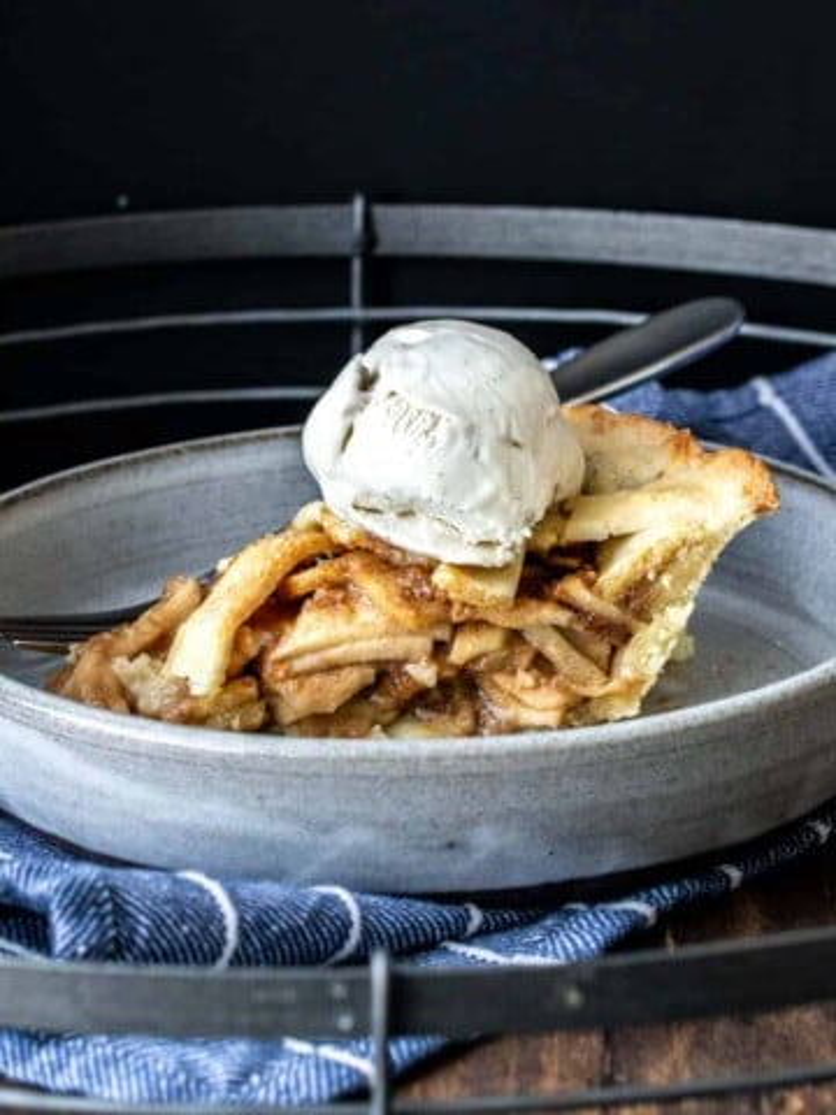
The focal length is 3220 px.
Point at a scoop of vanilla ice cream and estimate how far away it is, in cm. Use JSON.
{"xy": [444, 442], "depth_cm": 58.2}
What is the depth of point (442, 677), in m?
0.593
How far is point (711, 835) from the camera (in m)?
0.565
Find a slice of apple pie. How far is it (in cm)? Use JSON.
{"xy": [442, 616], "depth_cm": 58.8}
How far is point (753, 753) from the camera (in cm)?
55.5
